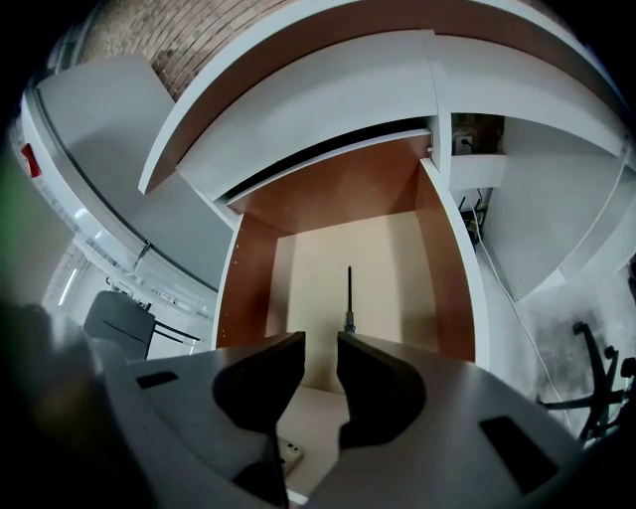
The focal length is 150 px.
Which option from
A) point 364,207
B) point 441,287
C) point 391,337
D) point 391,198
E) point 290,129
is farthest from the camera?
point 364,207

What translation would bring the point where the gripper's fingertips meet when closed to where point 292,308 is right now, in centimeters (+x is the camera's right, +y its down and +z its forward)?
(-4.0, 3.9, 14.5)

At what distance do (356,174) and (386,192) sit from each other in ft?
0.176

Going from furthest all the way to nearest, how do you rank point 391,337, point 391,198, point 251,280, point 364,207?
point 251,280 → point 364,207 → point 391,198 → point 391,337

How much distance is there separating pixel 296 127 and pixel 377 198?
0.141 meters

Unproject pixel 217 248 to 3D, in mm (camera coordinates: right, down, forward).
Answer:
(-428, -33, 556)

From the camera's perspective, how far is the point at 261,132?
4.64 inches

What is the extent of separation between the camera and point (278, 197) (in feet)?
0.686

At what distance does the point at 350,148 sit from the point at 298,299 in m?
0.232

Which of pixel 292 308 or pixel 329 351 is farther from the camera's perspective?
pixel 292 308

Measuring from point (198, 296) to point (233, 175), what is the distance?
51.0 cm

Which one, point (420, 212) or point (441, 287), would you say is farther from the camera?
point (420, 212)

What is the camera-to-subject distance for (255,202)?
0.717ft

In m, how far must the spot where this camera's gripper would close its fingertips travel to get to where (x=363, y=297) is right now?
0.125

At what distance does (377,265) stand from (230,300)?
22.8 cm

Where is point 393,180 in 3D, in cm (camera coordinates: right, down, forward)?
(9.4, -9.7, 16.9)

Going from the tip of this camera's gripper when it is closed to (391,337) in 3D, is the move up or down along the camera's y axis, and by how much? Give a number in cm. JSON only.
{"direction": "down", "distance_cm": 5.5}

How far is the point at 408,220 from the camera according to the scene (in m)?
0.217

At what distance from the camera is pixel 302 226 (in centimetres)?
28.0

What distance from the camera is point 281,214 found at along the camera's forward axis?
24.8 cm

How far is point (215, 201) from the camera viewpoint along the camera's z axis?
206 millimetres

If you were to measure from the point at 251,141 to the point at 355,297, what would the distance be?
235 mm

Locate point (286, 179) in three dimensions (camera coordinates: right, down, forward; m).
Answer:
(-0.042, -0.098, 0.178)

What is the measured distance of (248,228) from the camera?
0.252 metres

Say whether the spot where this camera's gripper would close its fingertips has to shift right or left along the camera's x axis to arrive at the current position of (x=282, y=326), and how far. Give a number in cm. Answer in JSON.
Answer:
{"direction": "left", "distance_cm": 5.8}

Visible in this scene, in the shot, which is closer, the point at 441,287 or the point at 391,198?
the point at 441,287

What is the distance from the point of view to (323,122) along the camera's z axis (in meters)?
0.108
